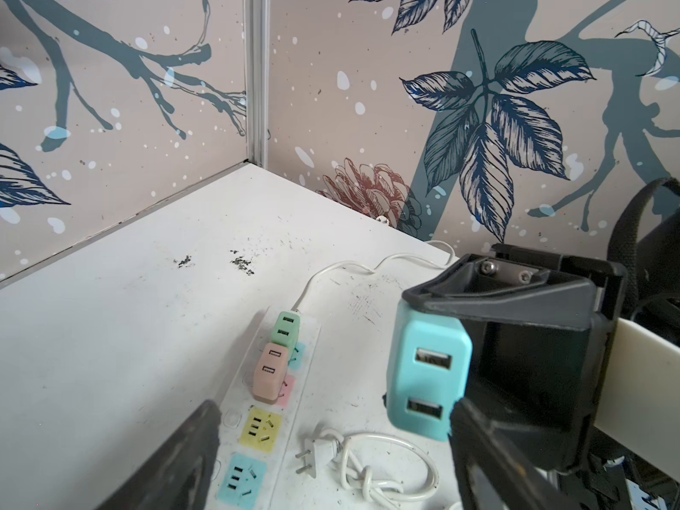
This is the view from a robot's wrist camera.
If you push the mint plug at (285,327) sideways from its right side, as seen from the camera, does it move away from the gripper or toward the gripper?
Answer: away from the gripper
From the camera's view, is it false that the free yellow socket at (259,425) is to the left of the gripper?
Answer: no
If a horizontal line swept up the image from its bottom edge, which would it touch first, the mint plug at (285,327) or the blue socket at (240,479)?
Answer: the blue socket
Which of the free yellow socket at (259,425) or the mint plug at (285,327) sits with a smaller gap to the image's upper border?
Answer: the mint plug
